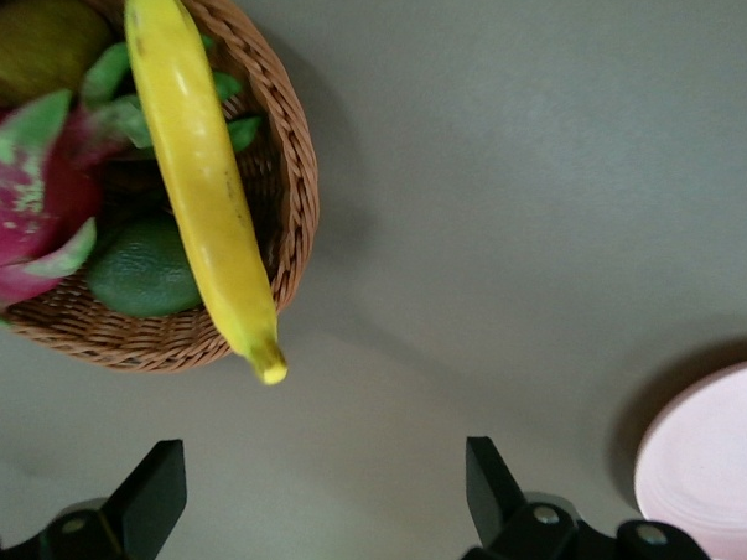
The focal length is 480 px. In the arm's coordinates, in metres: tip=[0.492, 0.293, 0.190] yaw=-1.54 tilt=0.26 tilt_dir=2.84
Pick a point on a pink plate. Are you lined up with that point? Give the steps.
Pink plate: at (694, 452)
Where the gripper would land: (361, 262)
Error right in the image ~ 0.261 m
Error up in the image ~ -0.154 m
Image right, in the arm's axes = (cos(yaw), sin(yaw)) = (cos(-1.54), sin(-1.54)) = (0.031, -1.000)
Image up, in the arm's axes = (-sin(yaw), cos(yaw)) = (1.000, 0.031)
Move = error right * image right + error up * image up = 0.261 * (0.031, -1.000) + (-0.154) * (1.000, 0.031) = (-0.146, -0.266) m
Target = tip + move = (0.492, 0.293) + (-0.146, -0.266) = (0.346, 0.027) m
Length of the move = sqrt((-0.146)**2 + (-0.266)**2) = 0.303 m
Lined up (within 0.02 m)? 0.303 >= 0.02, so no
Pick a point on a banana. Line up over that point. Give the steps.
Banana: at (171, 68)
Where the gripper would land: (361, 262)
Error right in the image ~ -0.079 m
Error up in the image ~ 0.125 m
Image right, in the arm's axes = (cos(yaw), sin(yaw)) = (cos(-1.54), sin(-1.54)) = (0.031, -1.000)
Image up, in the arm's axes = (-sin(yaw), cos(yaw)) = (1.000, 0.031)
Move = error right * image right + error up * image up = -0.079 * (0.031, -1.000) + 0.125 * (1.000, 0.031) = (0.123, 0.083) m
Target = tip + move = (0.492, 0.293) + (0.123, 0.083) = (0.615, 0.376) m
Length of the move = sqrt(0.123**2 + 0.083**2) = 0.148 m
Lined up before the move (within 0.02 m)? 0.148 >= 0.02, so no
